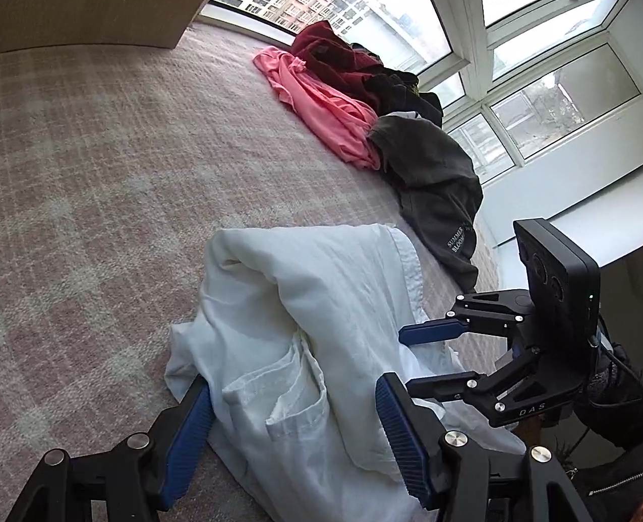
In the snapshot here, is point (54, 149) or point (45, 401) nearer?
point (45, 401)

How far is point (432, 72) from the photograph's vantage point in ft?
2.679

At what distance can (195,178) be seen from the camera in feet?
0.550

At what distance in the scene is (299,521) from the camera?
0.309 ft

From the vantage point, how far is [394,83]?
15.40 inches

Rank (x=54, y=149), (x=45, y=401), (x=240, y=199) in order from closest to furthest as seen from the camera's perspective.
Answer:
(x=45, y=401) → (x=54, y=149) → (x=240, y=199)

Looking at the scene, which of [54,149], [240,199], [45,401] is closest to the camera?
[45,401]

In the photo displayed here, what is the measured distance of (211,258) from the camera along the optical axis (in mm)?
125

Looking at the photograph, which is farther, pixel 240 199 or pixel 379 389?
pixel 240 199

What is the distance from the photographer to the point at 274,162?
233 millimetres

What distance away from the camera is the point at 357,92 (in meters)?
0.375

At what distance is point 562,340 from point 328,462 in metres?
0.187

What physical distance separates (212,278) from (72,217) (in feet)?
0.236

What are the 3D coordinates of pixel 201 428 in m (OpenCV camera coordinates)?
(-0.040, 0.056, 0.088)

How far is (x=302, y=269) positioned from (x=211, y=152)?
11.6 cm

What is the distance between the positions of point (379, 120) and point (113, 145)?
297 millimetres

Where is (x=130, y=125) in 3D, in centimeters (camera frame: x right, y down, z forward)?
(-11.0, -8.5, 14.7)

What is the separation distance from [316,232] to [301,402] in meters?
0.087

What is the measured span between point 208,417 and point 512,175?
1.691m

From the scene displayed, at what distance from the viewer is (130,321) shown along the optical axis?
10.6 centimetres

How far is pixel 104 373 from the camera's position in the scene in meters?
0.088

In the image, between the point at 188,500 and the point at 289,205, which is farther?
the point at 289,205

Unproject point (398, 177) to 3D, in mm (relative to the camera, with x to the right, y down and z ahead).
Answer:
(105, -114, 403)
